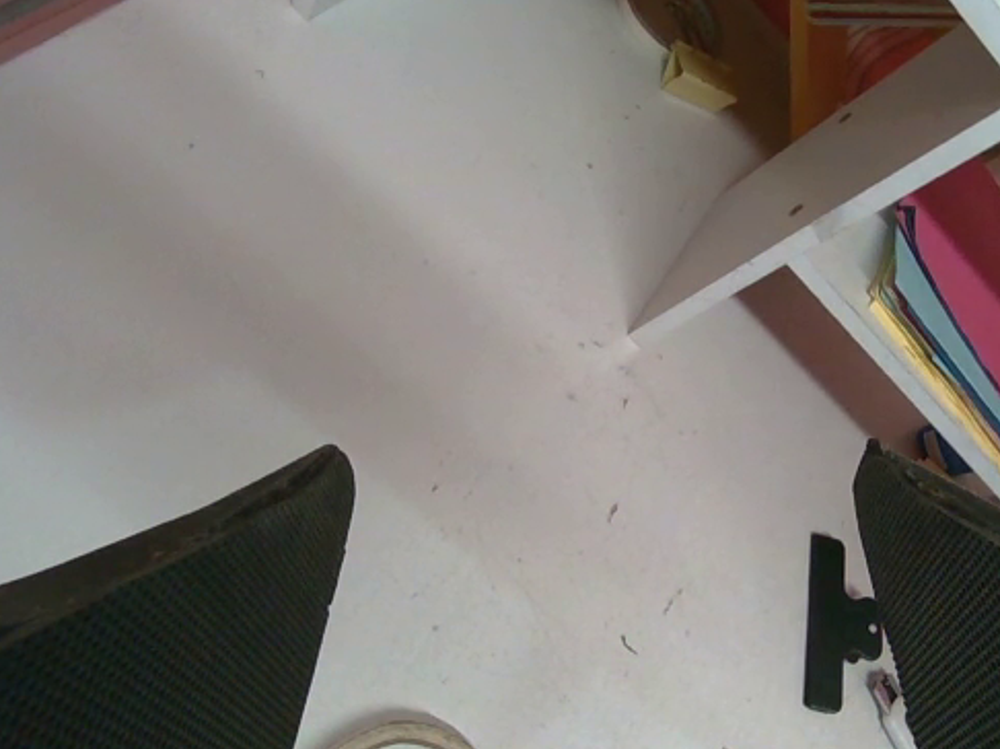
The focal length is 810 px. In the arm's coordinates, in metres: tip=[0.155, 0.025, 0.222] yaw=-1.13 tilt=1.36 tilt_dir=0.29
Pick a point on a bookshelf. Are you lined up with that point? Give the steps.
Bookshelf: pixel (856, 140)
Spot straight below the gripper: (283, 608)
Gap right in the image ≈ 0.200 m
Gap up in the image ≈ 0.223 m
Image right, in the arm's axes = (cos(yaw), sin(yaw)) = (cos(-1.13), sin(-1.13)) = (0.427, -0.904)
Image up, in the arm's axes = (-sin(yaw), cos(yaw)) = (0.904, 0.427)
Move = gap right * image right + gap up * image up = 0.200 * (0.427, -0.904) + 0.223 * (0.904, 0.427) = (0.287, -0.086) m
Goal = tip + move = (0.155, 0.025) + (0.287, -0.086) = (0.442, -0.061) m
Distance to move = sqrt(0.287^2 + (-0.086)^2) = 0.300 m
Lined up (within 0.02 m)? 0.300 >= 0.02, so no
